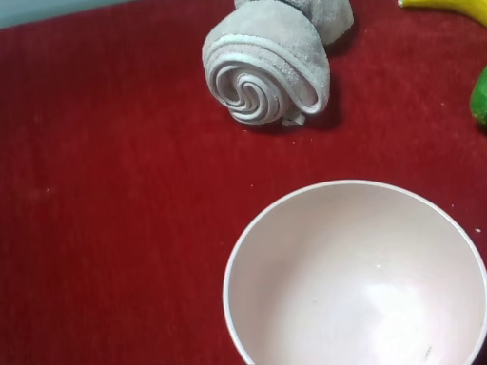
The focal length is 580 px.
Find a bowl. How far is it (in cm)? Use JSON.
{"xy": [357, 297], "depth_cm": 37.1}
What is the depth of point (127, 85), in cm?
50.3
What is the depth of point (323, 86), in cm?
44.1
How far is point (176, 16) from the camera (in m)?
0.56
